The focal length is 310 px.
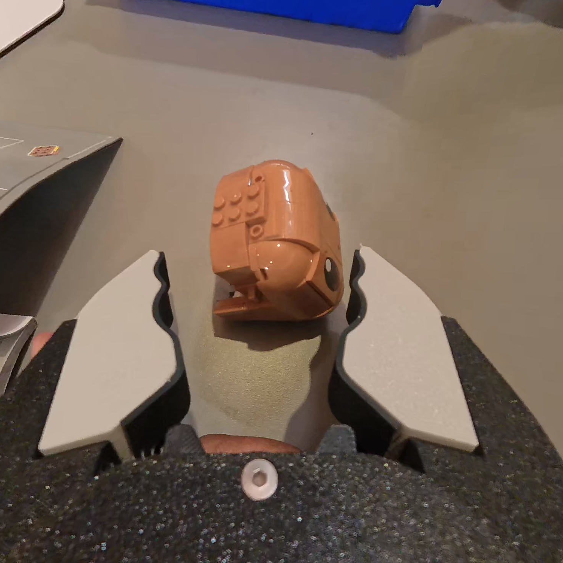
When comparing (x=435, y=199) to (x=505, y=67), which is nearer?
(x=435, y=199)

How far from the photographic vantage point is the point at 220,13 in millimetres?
267

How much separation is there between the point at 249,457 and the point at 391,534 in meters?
0.023

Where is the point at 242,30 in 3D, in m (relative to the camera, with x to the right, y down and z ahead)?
(-0.035, -0.222, 0.260)

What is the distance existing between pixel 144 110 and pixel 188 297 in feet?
0.493

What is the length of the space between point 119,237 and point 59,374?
0.395 ft

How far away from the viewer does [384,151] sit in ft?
0.722

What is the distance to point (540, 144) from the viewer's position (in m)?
0.239

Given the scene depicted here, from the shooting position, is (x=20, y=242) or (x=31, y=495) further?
(x=20, y=242)

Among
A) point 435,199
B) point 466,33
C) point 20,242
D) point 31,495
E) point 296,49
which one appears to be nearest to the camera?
point 31,495

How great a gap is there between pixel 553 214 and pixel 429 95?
0.416 feet

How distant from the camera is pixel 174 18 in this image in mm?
258

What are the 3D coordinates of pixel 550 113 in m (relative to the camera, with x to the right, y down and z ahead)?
(0.214, -0.135, 0.255)

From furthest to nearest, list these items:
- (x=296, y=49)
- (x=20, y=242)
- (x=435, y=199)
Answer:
1. (x=296, y=49)
2. (x=435, y=199)
3. (x=20, y=242)

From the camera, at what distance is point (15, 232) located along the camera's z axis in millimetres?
164

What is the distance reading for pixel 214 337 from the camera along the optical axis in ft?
0.512

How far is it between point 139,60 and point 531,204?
30.7 centimetres

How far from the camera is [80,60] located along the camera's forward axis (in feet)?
0.737

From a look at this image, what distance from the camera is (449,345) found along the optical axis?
8.2 cm

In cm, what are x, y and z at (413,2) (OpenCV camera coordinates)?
(10.7, -23.1, 25.2)

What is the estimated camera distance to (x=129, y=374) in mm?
70

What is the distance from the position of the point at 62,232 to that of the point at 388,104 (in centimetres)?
24.8
